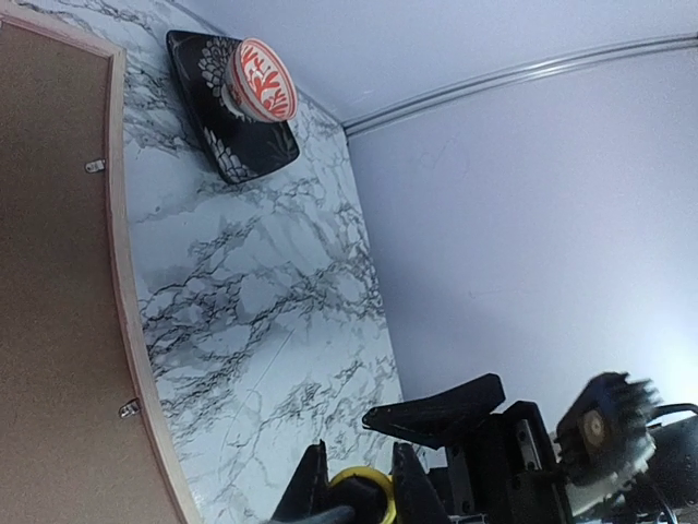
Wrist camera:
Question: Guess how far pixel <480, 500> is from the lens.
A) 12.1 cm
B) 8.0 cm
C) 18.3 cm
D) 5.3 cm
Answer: C

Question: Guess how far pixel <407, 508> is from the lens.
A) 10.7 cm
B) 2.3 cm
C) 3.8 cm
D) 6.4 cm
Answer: D

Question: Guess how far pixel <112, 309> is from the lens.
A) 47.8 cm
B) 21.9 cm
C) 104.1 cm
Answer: B

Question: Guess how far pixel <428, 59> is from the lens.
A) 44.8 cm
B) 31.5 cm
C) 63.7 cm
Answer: C

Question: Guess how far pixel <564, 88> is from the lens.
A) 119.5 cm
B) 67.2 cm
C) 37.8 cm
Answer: B

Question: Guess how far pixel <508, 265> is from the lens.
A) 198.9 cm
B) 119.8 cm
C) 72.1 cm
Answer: C

